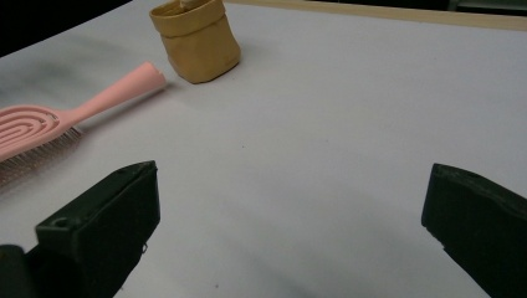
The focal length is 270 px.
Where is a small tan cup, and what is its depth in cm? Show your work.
Location: (201, 47)
Opposite edges: (166, 50), (227, 26)
Apparent span = sqrt((227 - 166)^2 + (50 - 26)^2) = 66 px
Real span ≈ 7.1 cm
Depth = focal length * real span / apparent span = 270 * 7.1 / 66 = 29.0 cm
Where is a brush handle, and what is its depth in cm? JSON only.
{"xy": [143, 80], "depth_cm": 29.0}
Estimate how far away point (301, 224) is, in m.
0.173
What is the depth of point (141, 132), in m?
0.269
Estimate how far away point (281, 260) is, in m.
0.159
